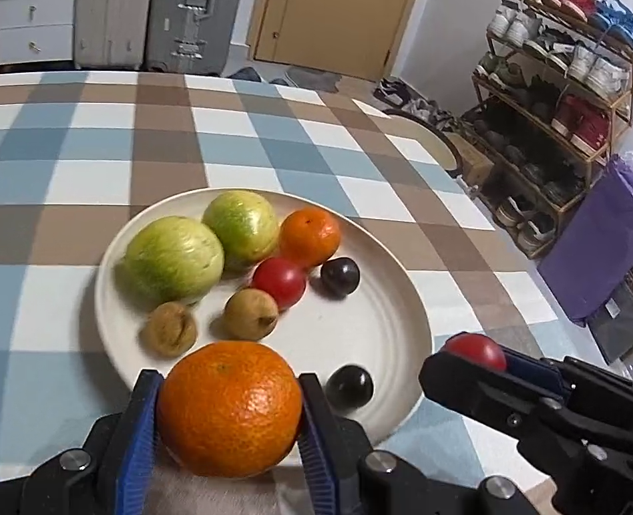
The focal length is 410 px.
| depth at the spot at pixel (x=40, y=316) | 0.21 m |
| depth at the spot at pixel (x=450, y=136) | 1.74 m |
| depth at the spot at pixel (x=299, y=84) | 2.16 m |
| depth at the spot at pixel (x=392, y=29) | 2.54 m |
